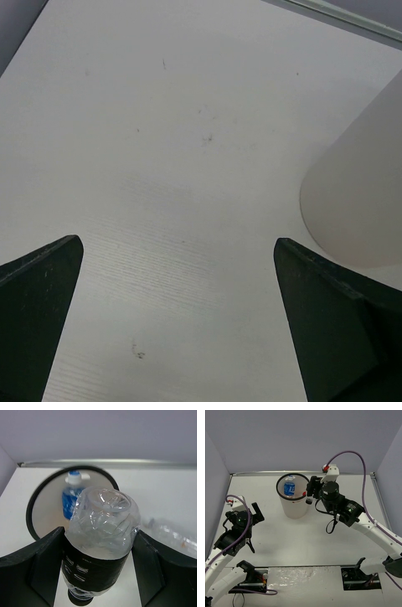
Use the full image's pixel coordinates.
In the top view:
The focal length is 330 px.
Report the depth value at the table at (177,125). No need to be exact.
Answer: The distance between the camera and the table at (177,125) comes out to 435mm.
dist the table at (177,125) to the spot at pixel (297,329)? No need to be exact.
Answer: The 3D distance between the table at (177,125) and the spot at pixel (297,329) comes to 353mm.
Please verify whether the lens is less than 160mm from the spot at pixel (28,361). Write 1 for yes and 0 for no.
Answer: 1
